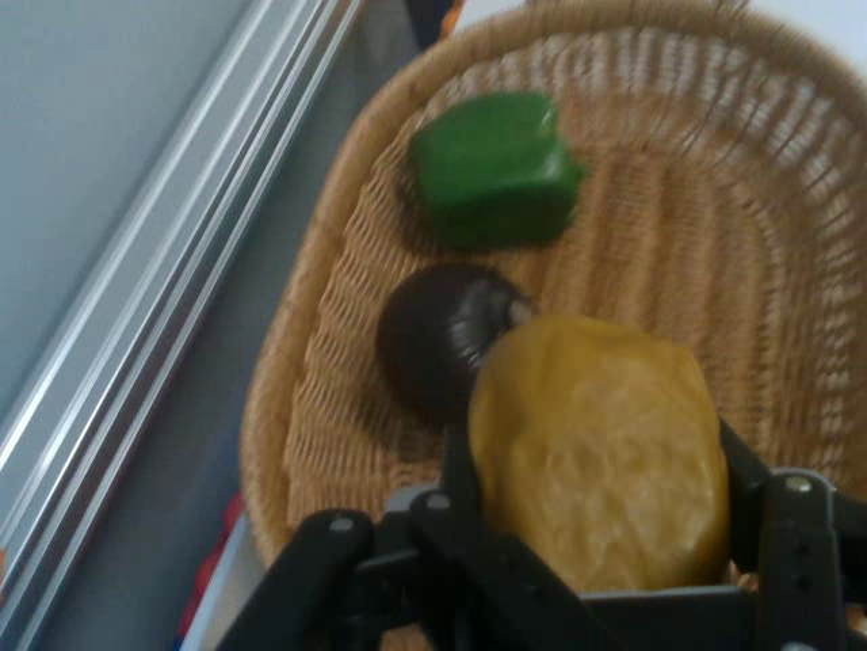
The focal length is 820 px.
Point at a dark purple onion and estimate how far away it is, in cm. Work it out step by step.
Location: (442, 338)
Opposite edges: (400, 404), (483, 266)
Size in the image = sqrt((483 - 400)^2 + (404 - 266)^2) = 161 px
True size ≈ 7.3 cm
Depth = focal length * true size / size in the image = 820 * 7.3 / 161 = 37.2 cm
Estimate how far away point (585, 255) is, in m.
0.421
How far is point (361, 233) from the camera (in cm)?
42.6
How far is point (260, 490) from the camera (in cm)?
33.6
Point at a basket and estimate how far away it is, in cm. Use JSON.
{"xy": [705, 244], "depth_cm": 41.2}
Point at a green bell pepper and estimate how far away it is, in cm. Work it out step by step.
Location: (496, 170)
Opposite edges: (412, 178), (577, 162)
Size in the image = sqrt((577 - 412)^2 + (178 - 162)^2) = 166 px
True size ≈ 8.3 cm
Depth = focal length * true size / size in the image = 820 * 8.3 / 166 = 41.0 cm
